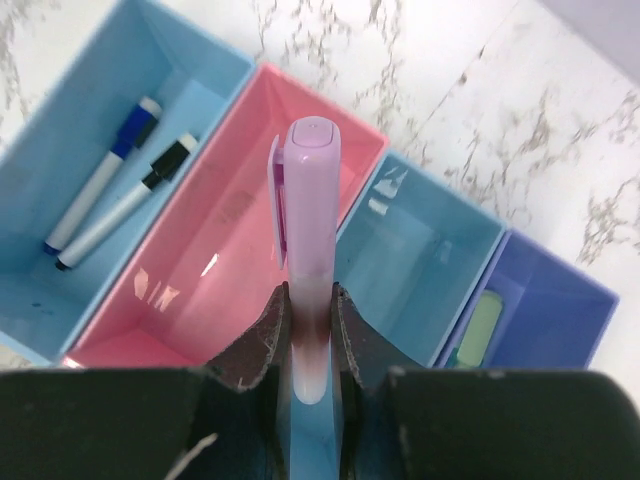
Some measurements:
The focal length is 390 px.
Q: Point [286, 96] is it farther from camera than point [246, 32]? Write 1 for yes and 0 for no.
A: 0
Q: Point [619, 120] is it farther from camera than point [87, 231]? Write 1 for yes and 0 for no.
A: 1
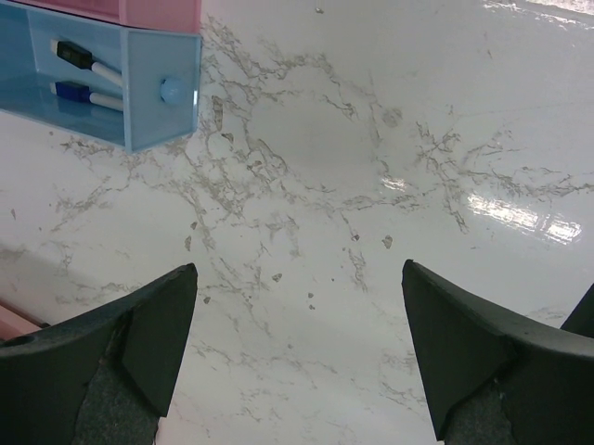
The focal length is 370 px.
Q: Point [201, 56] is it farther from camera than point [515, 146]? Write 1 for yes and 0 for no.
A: 1
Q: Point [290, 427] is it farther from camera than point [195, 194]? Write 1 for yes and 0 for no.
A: 1
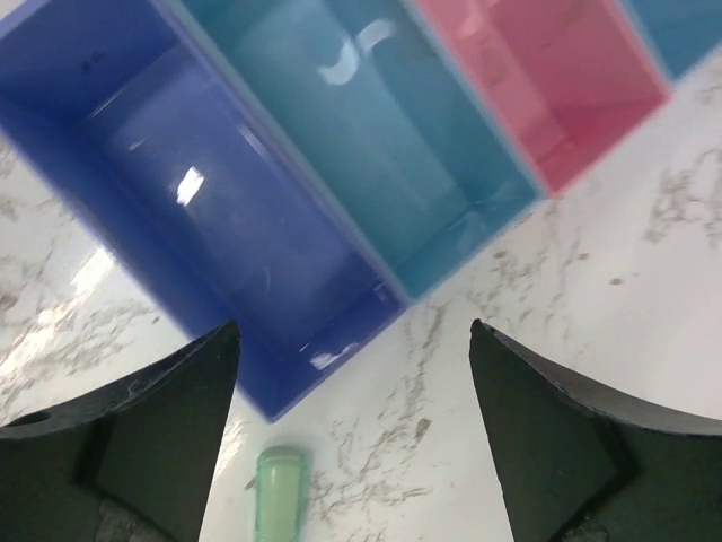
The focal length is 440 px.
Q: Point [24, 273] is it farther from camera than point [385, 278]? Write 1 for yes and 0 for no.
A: 1
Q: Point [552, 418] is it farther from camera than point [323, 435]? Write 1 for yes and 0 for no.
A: 0
